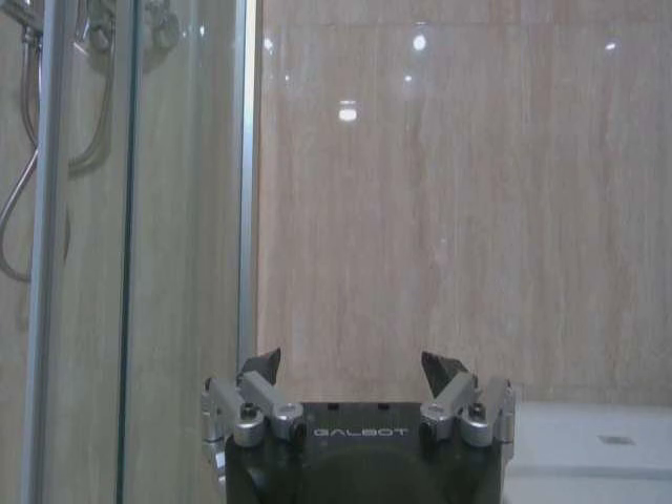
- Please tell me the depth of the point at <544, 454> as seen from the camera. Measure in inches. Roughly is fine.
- 18 in.
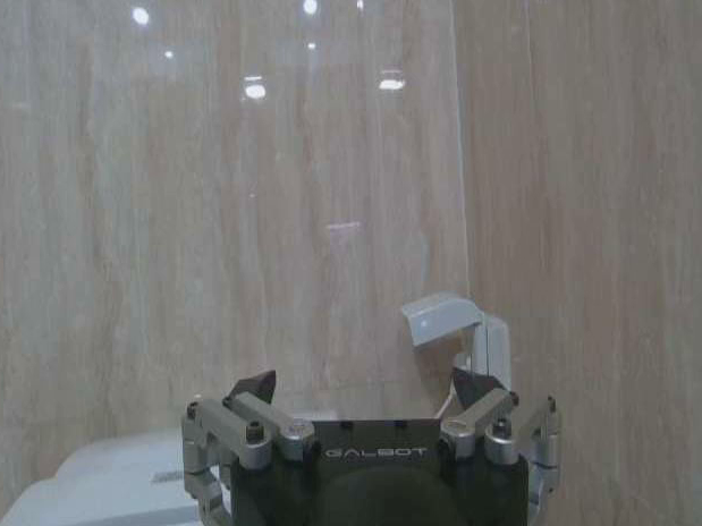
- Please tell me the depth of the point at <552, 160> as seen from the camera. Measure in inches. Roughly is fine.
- 17 in.
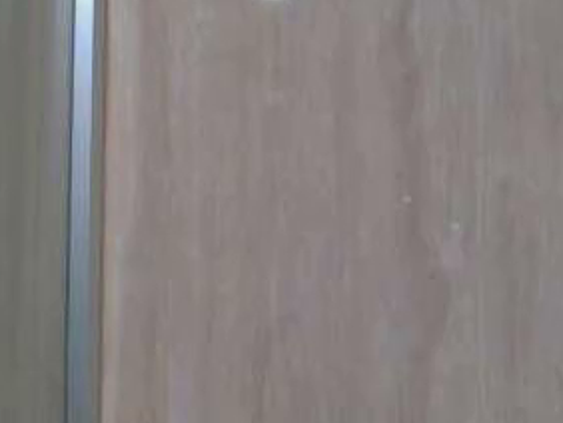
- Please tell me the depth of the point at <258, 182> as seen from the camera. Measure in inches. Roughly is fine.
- 30 in.
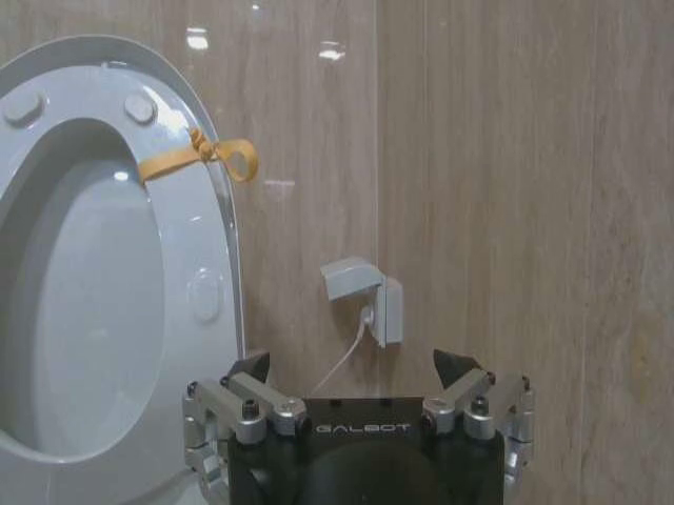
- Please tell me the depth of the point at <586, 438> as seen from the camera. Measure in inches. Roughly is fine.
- 12 in.
